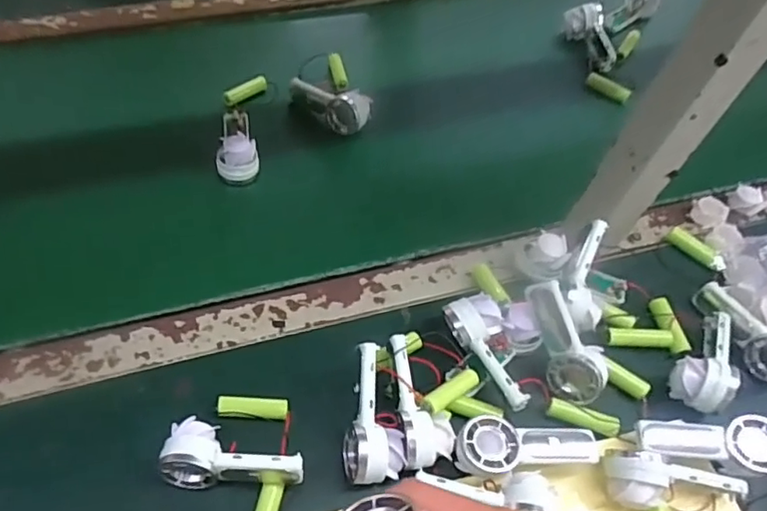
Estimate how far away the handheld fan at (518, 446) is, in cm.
40.9
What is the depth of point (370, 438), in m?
0.391
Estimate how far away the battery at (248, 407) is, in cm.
43.3
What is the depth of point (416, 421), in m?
0.404
